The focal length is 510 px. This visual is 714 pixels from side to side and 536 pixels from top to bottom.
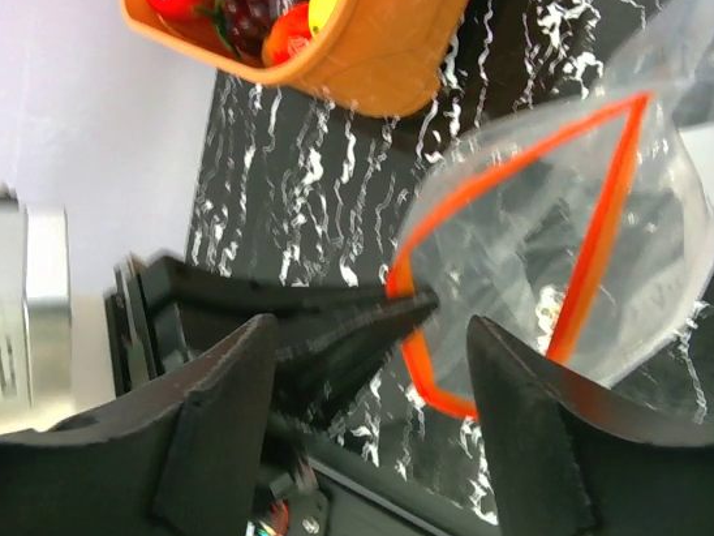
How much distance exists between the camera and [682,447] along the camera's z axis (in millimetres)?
46

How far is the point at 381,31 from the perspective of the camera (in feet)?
1.288

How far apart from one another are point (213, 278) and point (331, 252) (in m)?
0.367

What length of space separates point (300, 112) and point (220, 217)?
186mm

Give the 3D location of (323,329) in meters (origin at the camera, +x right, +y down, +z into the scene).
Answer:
(-0.013, 0.024, 0.206)

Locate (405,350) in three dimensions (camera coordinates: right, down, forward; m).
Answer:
(0.024, 0.040, 0.248)

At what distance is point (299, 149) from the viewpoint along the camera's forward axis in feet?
2.006

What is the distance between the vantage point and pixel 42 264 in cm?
13.1

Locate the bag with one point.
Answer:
(541, 269)

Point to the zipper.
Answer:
[603, 224]

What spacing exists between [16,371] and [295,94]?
0.546 metres

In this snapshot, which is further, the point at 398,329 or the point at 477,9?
the point at 477,9

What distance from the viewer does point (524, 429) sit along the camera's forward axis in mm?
95

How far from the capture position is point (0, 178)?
610 mm

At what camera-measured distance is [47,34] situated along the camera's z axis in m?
0.617

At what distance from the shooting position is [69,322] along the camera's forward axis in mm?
134

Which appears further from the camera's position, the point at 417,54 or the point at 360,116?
the point at 360,116

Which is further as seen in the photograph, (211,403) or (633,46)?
(633,46)

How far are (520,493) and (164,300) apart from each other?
0.435ft
